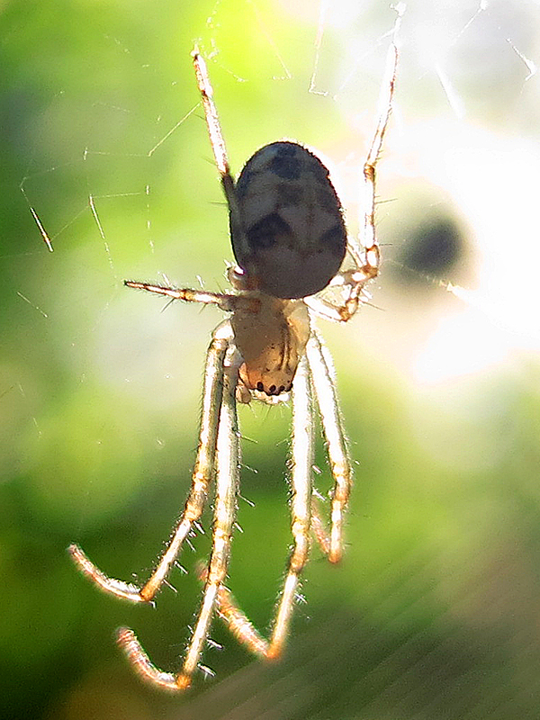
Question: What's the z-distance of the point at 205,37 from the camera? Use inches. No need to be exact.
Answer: ~2 inches

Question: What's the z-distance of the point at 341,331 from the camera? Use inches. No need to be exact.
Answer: ~2 inches

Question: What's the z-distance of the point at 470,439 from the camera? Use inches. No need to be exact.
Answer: ~2 inches

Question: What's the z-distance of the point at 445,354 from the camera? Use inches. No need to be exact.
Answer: ~2 inches

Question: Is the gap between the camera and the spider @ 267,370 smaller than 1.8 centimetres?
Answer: no

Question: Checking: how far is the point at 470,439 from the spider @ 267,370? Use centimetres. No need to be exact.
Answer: ~2 centimetres

